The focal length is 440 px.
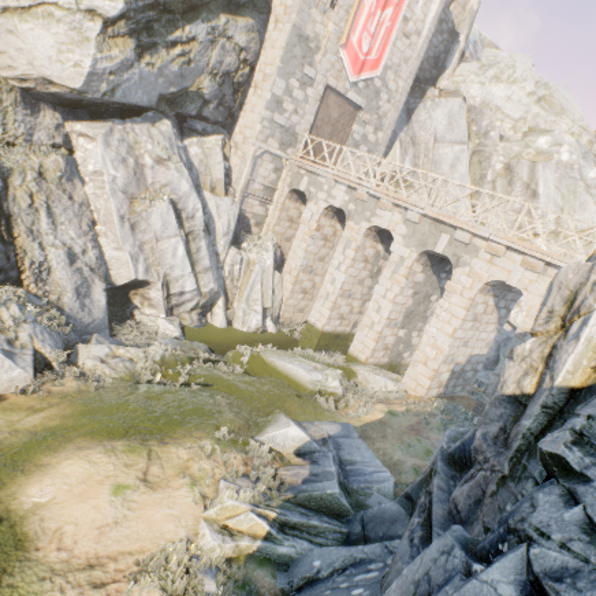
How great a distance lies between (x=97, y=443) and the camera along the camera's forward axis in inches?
388

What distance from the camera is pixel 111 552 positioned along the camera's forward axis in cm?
757

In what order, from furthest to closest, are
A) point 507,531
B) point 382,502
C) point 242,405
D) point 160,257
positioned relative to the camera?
point 160,257
point 242,405
point 382,502
point 507,531

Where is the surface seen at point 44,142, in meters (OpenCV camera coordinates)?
(-8.84, -5.40, 16.19)

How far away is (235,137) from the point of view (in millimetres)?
23005

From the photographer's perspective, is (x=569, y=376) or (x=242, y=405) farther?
(x=242, y=405)

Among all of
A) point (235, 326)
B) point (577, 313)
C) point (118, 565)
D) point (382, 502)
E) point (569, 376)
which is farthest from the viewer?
point (235, 326)

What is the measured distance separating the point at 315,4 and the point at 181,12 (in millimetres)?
6391

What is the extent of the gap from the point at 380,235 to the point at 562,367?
1571 centimetres

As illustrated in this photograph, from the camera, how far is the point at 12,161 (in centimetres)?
1514

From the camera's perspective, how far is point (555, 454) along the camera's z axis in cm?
377

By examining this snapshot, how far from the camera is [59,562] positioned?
7309 mm

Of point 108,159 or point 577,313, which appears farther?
point 108,159

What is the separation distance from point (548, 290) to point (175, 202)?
15.8 m

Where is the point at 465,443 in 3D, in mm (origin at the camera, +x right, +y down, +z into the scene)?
(3043, 2645, 7628)

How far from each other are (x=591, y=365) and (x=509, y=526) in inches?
92.4

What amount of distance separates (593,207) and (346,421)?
26318 mm

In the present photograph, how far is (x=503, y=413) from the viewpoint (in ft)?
19.3

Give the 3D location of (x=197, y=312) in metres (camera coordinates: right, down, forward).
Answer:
(-4.41, 0.70, 19.80)

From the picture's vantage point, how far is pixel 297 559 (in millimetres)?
8088

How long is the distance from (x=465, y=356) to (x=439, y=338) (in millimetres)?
1964

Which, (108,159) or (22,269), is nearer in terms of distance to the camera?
(22,269)

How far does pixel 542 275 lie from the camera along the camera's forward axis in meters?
13.8
